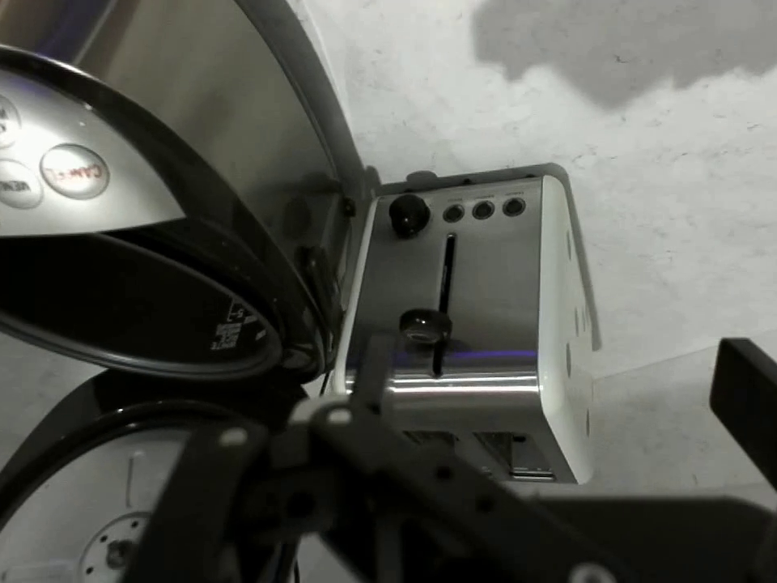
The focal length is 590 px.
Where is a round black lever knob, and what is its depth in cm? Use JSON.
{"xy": [409, 209], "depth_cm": 42.8}
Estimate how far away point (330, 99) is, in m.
0.410
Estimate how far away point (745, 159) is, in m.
0.423
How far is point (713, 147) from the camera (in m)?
0.417
